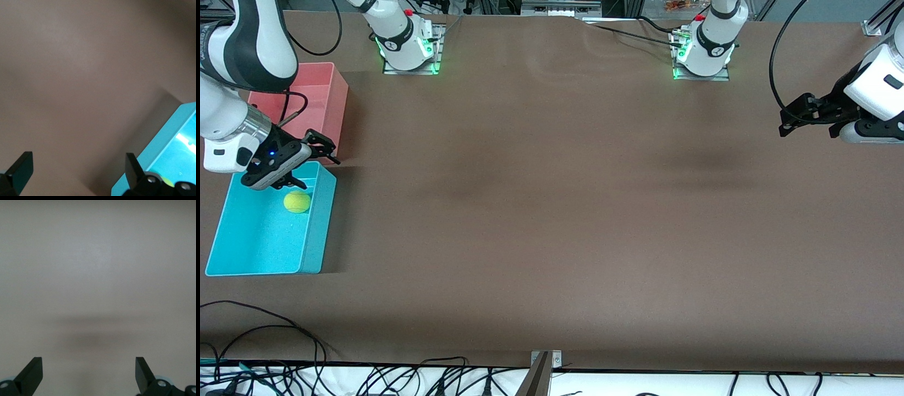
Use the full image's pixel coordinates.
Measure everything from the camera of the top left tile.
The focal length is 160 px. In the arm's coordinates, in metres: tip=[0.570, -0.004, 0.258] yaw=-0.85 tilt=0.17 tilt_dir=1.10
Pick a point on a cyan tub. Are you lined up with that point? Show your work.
Cyan tub: pixel (172, 147)
Spot straight below the gripper: (91, 125)
Offset right in the picture ≈ 0.204 m
Offset up in the picture ≈ -0.059 m
Picture right, in the arm's axes = (cos(yaw), sin(yaw)) = (cos(-0.85), sin(-0.85)) = (0.660, -0.751)
Picture up, in the arm's axes = (-sin(yaw), cos(yaw)) = (0.751, 0.660)
Move = offset right * picture right + offset up * picture up = 0.204 * (0.660, -0.751) + (-0.059) * (0.751, 0.660) = (0.090, -0.192) m
Target = tip + move = (0.570, -0.004) + (0.090, -0.192) = (0.660, -0.196) m
Length of the move = sqrt(0.090^2 + (-0.192)^2) = 0.212 m
Lined up (within 0.02 m)? 0.212 >= 0.02, so no
